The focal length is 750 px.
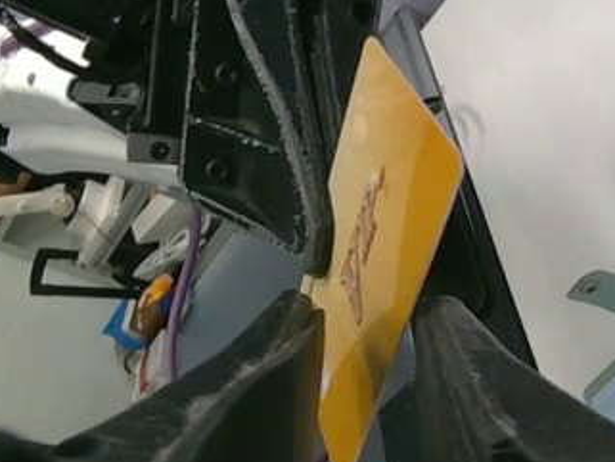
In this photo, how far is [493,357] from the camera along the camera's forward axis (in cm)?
10.1

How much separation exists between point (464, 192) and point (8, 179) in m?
0.335

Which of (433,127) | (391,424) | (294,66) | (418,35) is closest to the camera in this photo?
(433,127)

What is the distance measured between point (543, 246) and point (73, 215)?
112.7 cm

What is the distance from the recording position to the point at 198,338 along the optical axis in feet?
2.927

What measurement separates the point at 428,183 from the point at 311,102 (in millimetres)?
70

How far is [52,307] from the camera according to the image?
251.8cm

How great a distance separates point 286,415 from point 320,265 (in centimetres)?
7.9

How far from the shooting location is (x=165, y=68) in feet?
0.804

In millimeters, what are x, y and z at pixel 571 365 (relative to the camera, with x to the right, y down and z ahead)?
(138, 70, 383)

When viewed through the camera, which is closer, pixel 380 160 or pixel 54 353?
pixel 380 160

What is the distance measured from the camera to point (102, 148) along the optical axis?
51.7 centimetres

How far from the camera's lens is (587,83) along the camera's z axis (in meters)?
0.453

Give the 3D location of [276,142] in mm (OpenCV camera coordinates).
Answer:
(-8, -24, 209)

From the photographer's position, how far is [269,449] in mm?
88

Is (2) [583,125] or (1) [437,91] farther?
(1) [437,91]

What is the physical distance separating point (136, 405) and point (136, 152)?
0.532 feet

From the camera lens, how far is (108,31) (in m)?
0.307

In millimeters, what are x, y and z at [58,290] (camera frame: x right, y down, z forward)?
(-567, 135, 1790)

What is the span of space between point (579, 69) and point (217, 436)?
446 mm

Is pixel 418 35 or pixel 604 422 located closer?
pixel 604 422

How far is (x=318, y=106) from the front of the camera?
0.196m

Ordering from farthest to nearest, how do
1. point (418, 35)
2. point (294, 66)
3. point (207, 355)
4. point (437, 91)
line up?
point (207, 355)
point (418, 35)
point (437, 91)
point (294, 66)
